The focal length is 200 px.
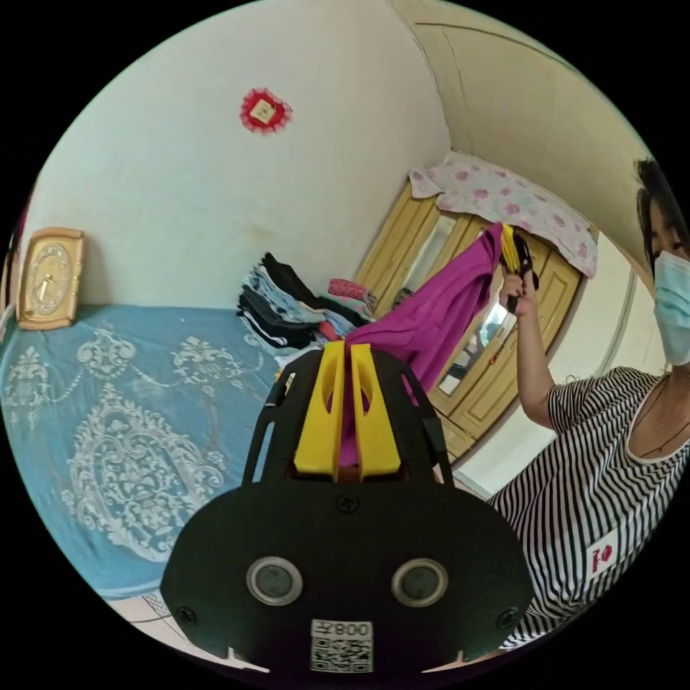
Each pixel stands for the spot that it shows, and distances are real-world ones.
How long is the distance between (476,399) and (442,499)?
2.284 meters

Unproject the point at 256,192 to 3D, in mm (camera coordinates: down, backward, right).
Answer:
(-935, -897, -531)

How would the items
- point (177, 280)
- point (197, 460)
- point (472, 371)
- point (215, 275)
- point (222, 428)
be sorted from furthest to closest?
point (472, 371)
point (215, 275)
point (177, 280)
point (222, 428)
point (197, 460)

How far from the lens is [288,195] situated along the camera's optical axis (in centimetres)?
106.4

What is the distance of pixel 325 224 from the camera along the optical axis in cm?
145.3

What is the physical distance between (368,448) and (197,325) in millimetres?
1208

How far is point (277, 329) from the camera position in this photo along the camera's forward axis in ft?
3.529

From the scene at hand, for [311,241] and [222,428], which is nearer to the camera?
[222,428]

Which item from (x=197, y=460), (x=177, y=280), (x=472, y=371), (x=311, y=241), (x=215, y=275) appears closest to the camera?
(x=197, y=460)

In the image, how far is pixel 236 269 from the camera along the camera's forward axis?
1110 millimetres

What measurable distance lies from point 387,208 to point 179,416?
8.044ft

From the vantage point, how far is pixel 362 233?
6.129 ft

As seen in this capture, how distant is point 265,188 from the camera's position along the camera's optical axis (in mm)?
919

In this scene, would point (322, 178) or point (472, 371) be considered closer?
point (322, 178)

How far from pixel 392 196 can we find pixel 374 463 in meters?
2.505

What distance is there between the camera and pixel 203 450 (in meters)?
0.471

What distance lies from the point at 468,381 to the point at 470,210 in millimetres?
1728

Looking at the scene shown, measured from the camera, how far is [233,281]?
114.1 cm

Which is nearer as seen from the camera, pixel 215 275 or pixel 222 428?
pixel 222 428

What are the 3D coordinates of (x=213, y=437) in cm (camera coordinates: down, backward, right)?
(27.1, -52.6, -42.4)

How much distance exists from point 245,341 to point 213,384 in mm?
419

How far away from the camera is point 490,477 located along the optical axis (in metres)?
1.712

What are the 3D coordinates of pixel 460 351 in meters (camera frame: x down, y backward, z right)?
(-0.001, -1.833, 1.123)
